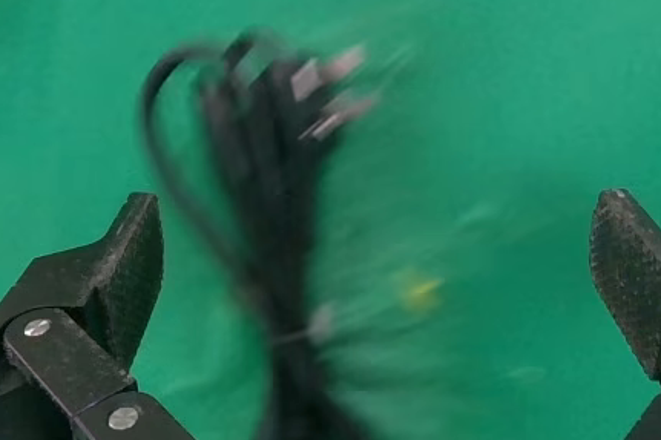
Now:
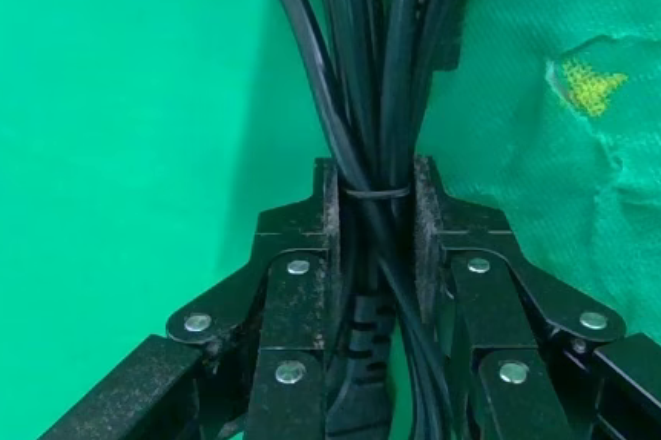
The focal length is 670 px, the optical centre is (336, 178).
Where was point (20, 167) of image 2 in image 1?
out of view
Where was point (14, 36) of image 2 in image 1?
out of view
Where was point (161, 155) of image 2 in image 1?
out of view
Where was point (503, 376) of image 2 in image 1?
on the gripper
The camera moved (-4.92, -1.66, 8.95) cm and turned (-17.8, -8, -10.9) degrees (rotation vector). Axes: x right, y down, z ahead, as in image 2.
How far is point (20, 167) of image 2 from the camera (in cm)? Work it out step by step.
Same point in image 1: out of view, so can't triangulate
Estimated depth ≈ 21.5 cm
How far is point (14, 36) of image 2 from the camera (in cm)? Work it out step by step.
Same point in image 1: out of view, so can't triangulate
Estimated depth ≈ 20.5 cm
